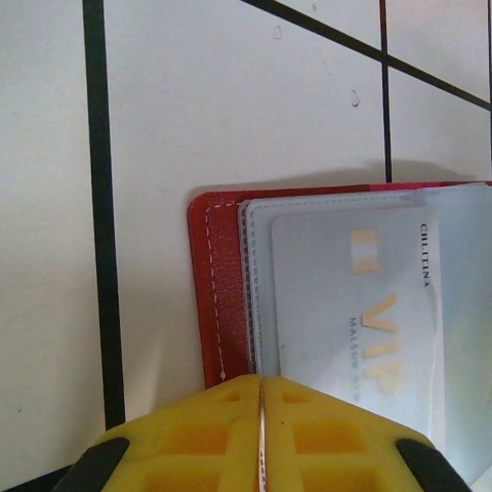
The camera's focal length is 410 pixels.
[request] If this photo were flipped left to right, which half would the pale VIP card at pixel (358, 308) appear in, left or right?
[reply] Left.
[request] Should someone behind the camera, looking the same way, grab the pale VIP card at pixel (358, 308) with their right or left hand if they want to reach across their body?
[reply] Left.
